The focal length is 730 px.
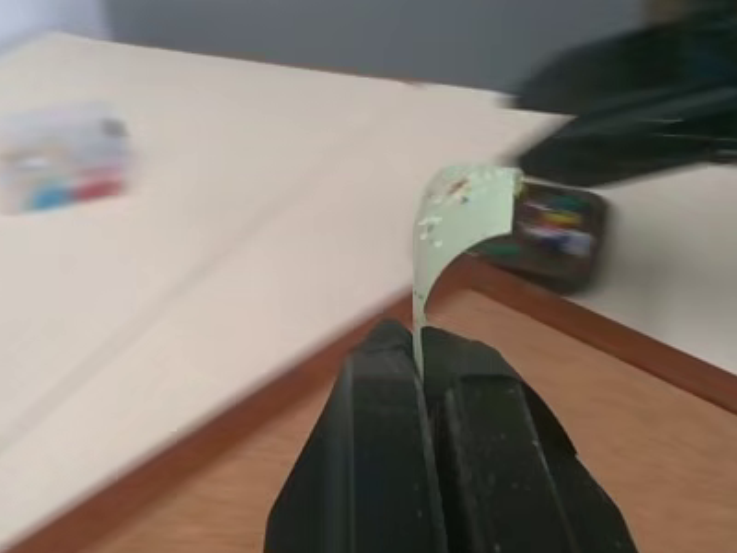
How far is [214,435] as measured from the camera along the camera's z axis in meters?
0.247

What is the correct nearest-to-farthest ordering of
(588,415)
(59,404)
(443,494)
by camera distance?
1. (443,494)
2. (588,415)
3. (59,404)

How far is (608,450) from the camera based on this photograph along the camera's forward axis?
0.241m

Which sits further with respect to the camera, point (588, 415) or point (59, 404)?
point (59, 404)

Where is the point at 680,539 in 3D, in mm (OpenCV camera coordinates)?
(92, 77, 211)

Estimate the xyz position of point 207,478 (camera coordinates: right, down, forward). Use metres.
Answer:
(-0.052, 0.066, 0.232)

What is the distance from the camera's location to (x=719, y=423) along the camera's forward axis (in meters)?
0.250

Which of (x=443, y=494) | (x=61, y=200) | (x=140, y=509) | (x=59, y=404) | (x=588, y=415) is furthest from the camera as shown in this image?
(x=61, y=200)

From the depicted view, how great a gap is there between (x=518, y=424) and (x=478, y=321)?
9.23 inches

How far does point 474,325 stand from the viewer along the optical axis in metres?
0.300

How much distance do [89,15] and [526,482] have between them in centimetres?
89.6

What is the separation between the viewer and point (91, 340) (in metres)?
0.316

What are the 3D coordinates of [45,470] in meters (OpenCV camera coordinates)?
(-0.115, 0.069, 0.251)

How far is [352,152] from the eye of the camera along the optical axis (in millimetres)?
480

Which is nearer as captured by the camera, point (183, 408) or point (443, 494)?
point (443, 494)

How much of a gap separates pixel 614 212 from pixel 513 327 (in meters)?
0.126

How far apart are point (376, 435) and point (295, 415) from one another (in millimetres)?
195

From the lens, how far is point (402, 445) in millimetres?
65

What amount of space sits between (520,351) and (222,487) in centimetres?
12.6

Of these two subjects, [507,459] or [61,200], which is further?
[61,200]

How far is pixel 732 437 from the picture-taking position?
0.802 ft

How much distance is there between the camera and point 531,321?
30.0 cm

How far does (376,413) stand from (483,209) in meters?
0.048
